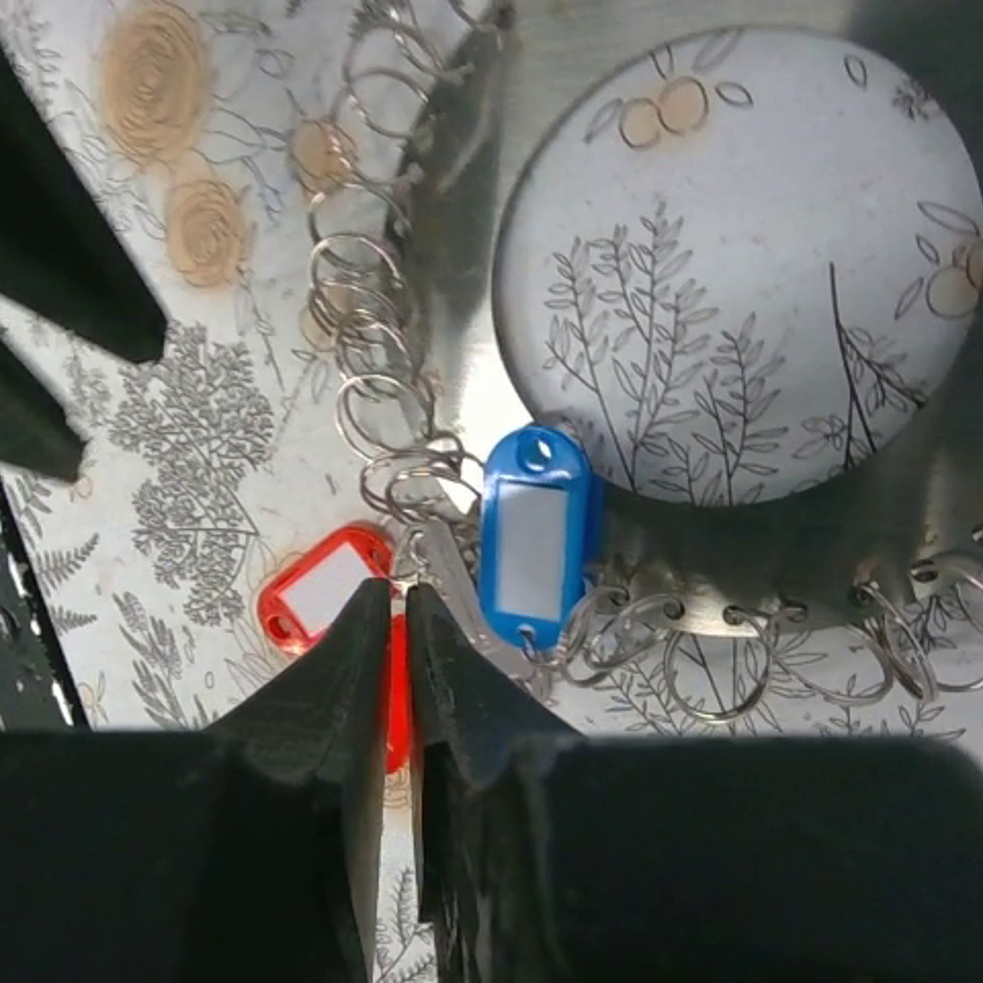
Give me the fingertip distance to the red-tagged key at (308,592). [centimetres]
6.6 centimetres
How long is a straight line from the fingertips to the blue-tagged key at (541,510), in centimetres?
3.8 centimetres
